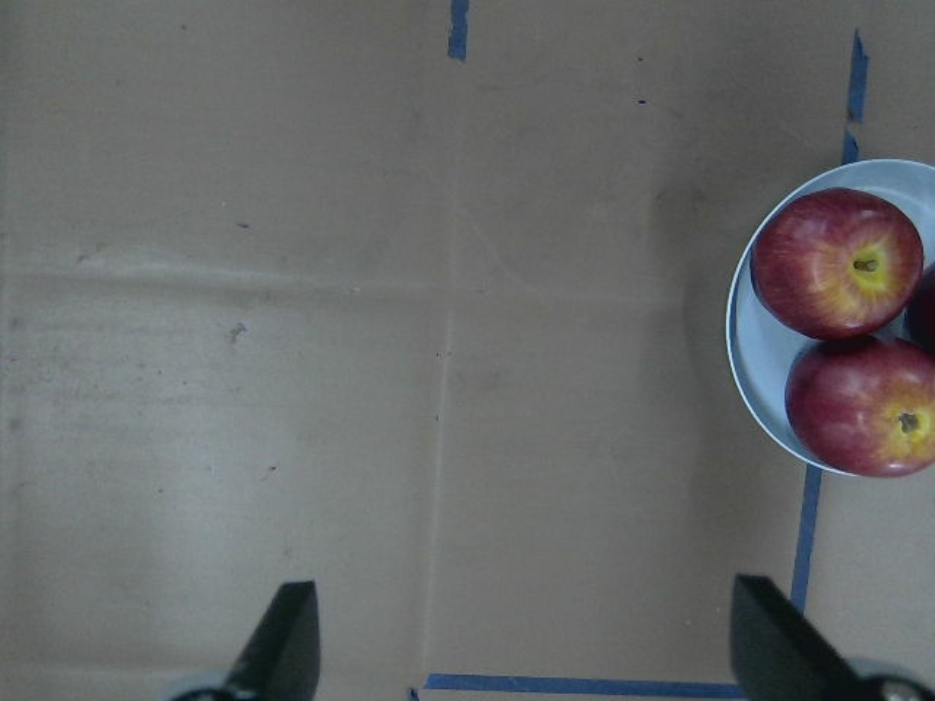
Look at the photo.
To center the plate @ 764,349 on the gripper's axis, what sideways and vertical motion is required? Answer in centimeters.
=> 16.1 cm right and 3.4 cm up
What's the approach-axis offset to the plate @ 764,349 from the fingertips? Answer in centimeters.
=> 24.9 cm
